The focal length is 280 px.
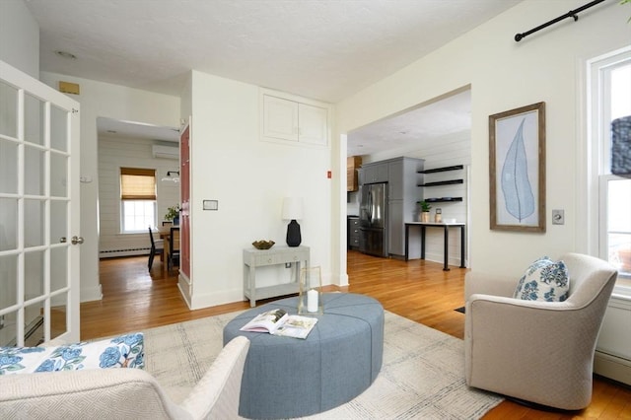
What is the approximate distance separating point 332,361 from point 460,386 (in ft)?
3.01

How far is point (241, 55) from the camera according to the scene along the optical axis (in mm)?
2988

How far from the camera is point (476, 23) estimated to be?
2.45 meters

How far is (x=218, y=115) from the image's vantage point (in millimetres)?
3451

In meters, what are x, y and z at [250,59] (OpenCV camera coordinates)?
(-0.70, -1.63, 3.07)

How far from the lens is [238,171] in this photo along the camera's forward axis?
11.8ft

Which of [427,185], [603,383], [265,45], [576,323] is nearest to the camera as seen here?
[576,323]

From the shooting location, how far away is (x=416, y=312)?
3.11 meters

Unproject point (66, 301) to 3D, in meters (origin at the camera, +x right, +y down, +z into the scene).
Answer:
(-1.98, 0.72, 2.24)

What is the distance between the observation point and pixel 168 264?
545 centimetres

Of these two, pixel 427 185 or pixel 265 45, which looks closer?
pixel 265 45

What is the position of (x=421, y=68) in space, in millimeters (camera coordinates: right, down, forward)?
(1129, -1507, 3004)

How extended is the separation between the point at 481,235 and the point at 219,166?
9.58ft

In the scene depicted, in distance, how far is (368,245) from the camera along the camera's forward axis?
711cm

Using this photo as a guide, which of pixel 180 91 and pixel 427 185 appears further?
pixel 427 185

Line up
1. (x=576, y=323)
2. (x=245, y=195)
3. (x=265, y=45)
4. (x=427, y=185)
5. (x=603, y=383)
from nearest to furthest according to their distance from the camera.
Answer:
(x=576, y=323) < (x=603, y=383) < (x=265, y=45) < (x=245, y=195) < (x=427, y=185)

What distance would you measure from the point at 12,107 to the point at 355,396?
2.90 meters

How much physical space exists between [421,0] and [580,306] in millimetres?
2309

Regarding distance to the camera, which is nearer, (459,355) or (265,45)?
(459,355)

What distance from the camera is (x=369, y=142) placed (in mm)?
6402

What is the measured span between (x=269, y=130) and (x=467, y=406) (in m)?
3.47

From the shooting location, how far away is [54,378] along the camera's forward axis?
49 cm

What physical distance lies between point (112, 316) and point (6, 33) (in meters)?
2.62
